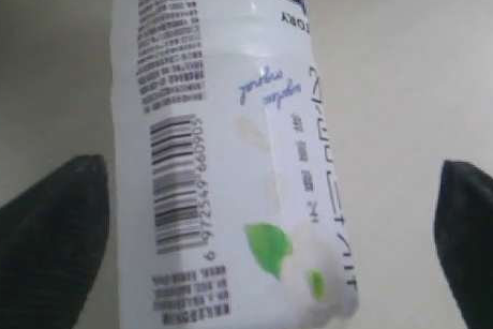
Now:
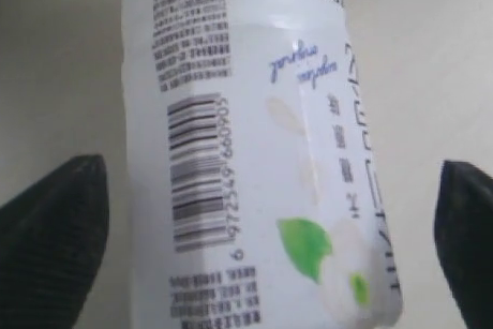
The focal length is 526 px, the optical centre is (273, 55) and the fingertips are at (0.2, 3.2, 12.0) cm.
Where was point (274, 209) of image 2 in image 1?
[242, 216]
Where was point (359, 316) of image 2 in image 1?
[316, 308]
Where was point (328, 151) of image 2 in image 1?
[291, 164]
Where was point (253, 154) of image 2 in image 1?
[224, 168]
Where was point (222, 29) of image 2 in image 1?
[197, 57]
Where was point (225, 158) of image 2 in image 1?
[199, 171]
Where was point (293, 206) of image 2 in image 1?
[258, 212]
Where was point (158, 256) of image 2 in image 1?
[142, 258]
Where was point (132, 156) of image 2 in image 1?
[119, 171]
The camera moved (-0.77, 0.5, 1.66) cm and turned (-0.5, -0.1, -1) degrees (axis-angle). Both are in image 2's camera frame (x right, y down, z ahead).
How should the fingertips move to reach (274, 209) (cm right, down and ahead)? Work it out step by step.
Same point in image 1: (242, 216)
Lens distortion: small
Corrected for the turn = (242, 216) rotated by (0.5, 0.1, 1) degrees = (240, 210)
Shift in x = 240 - 274 = -34 px
Pixels from centre = 240 - 273 = -33 px
Depth = (focal length * move right - pixels from centre * move ahead) / shift = (526 * (-0.77) - (-33) * 1.66) / (-34) = (-405.02 - (-54.78)) / (-34) = -350.24 / (-34) = 10.3 cm
Right of the camera = (x - centre x) * depth / focal length = (274 - 273) * 10.3 / 526 = 0.0 cm
Down from the camera = (y - centre y) * depth / focal length = (209 - 55) * 10.3 / 526 = 3.0 cm
Offset = (right, down, depth) - fingertips = (0.0, 3.0, 10.3) - (0.2, 3.2, 12.0) = (-0.2, -0.2, -1.7) cm
Between the fingers? yes
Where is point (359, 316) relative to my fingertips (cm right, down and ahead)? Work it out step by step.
Same point in image 1: (316, 308)
Lens distortion: small
Corrected for the turn = (316, 308) rotated by (0.5, 0.1, 1) degrees = (312, 303)
Shift in x = 312 - 359 = -47 px
Pixels from centre = 312 - 273 = 39 px
Depth = (focal length * move right - pixels from centre * move ahead) / shift = (526 * (-0.77) - 39 * 1.66) / (-47) = (-405.02 - 64.74) / (-47) = -469.76 / (-47) = 10.0 cm
Right of the camera = (x - centre x) * depth / focal length = (359 - 273) * 10.0 / 526 = 1.6 cm
Down from the camera = (y - centre y) * depth / focal length = (316 - 55) * 10.0 / 526 = 5.0 cm
Offset = (right, down, depth) - fingertips = (1.6, 5.0, 10.0) - (0.2, 3.2, 12.0) = (1.4, 1.8, -2.0) cm
Between the fingers? yes
